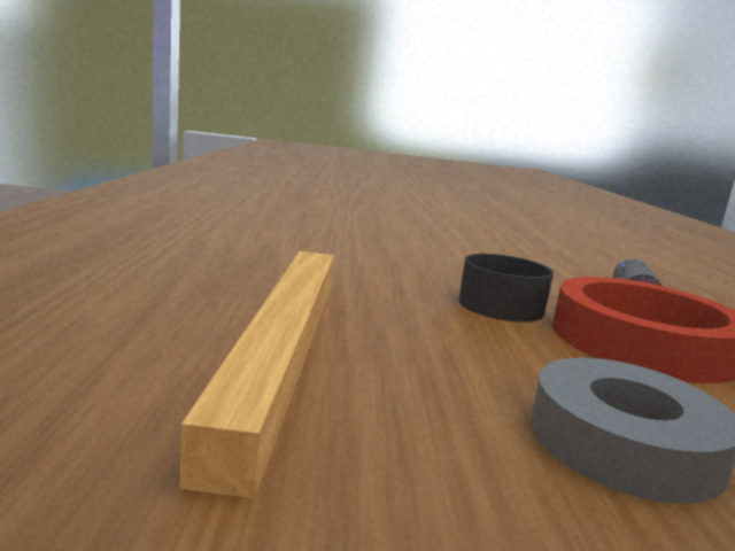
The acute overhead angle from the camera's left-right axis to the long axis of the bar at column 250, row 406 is 88 degrees.
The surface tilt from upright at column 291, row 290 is 90 degrees.
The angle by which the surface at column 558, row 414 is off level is 90 degrees.
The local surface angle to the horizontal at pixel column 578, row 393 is 0 degrees.
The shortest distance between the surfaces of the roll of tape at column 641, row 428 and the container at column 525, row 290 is 9.2 centimeters.
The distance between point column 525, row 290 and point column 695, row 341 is 9.0 centimeters.
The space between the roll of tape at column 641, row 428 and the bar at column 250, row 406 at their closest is 9.3 centimeters.
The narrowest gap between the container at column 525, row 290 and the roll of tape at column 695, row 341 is 0.6 centimeters.
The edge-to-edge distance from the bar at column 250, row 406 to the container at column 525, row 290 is 8.1 centimeters.
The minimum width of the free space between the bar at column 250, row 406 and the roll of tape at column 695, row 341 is 13.3 centimeters.
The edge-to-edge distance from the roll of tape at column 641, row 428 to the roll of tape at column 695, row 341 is 4.4 centimeters.
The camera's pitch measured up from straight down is 74 degrees.
